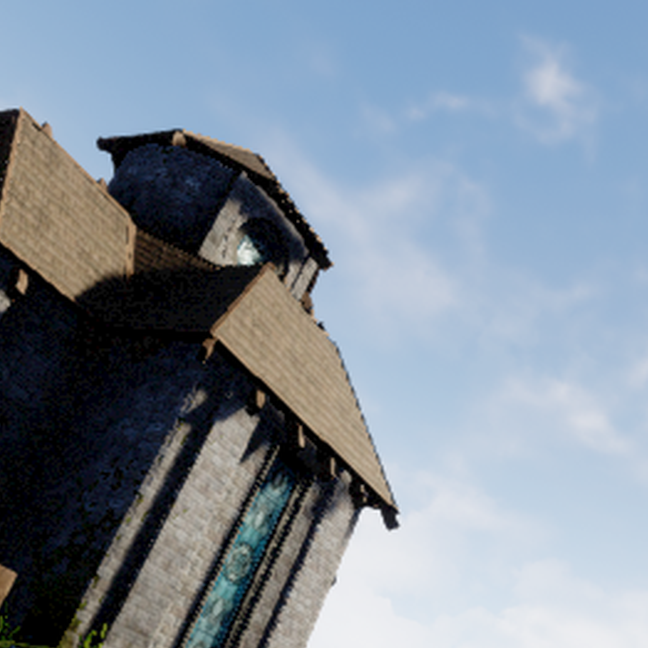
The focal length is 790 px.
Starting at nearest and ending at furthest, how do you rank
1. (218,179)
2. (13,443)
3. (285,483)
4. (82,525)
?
(82,525)
(13,443)
(285,483)
(218,179)

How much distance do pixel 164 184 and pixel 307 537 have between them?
9.12 meters

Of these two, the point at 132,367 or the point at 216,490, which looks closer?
the point at 216,490

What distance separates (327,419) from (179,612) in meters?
5.16

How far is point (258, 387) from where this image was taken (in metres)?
14.9

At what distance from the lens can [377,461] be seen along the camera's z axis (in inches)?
736

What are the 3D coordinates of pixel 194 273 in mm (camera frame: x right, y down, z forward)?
(-2795, -955, 18470)

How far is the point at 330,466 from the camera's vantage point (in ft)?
53.4

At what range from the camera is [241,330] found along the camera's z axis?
15.1 m

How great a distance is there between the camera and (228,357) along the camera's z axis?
14.3 metres

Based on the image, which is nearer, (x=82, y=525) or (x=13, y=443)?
(x=82, y=525)

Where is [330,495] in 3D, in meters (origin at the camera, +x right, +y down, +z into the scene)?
(0.14, 3.77, 16.92)

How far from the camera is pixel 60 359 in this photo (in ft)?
51.6

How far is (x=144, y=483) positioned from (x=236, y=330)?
3252 millimetres

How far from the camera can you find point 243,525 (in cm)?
1543

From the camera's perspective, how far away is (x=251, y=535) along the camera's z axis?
15.6 m

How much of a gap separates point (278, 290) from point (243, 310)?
92.2 inches

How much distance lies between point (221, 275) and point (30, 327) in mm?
4241

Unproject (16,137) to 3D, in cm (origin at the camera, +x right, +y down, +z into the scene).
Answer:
(-559, -322, 1632)

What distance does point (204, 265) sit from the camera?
740 inches

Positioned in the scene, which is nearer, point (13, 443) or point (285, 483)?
point (13, 443)

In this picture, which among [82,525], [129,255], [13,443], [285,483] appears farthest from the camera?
[129,255]

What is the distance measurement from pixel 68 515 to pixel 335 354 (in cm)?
770
